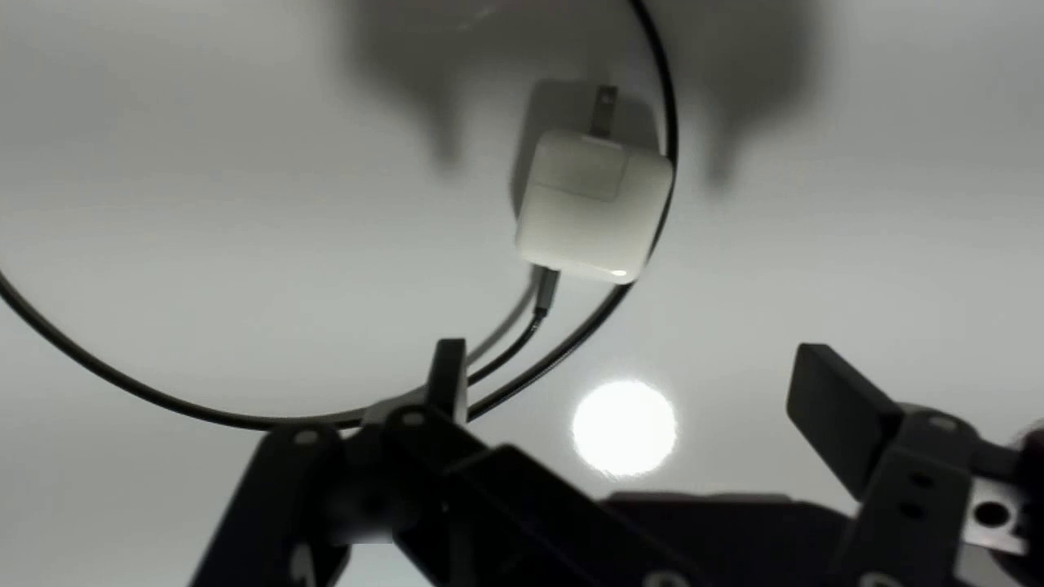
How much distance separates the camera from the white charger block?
7.6 inches

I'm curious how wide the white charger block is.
1.8 inches

